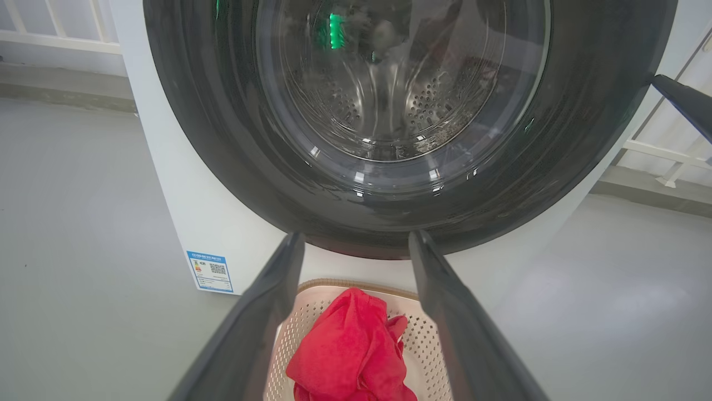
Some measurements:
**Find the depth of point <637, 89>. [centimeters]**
24.1

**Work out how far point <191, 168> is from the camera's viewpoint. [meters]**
0.352

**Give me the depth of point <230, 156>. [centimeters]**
31.0

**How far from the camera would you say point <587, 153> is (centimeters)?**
28.3

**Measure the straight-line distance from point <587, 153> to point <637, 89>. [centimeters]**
7.2

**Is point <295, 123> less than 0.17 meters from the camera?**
no

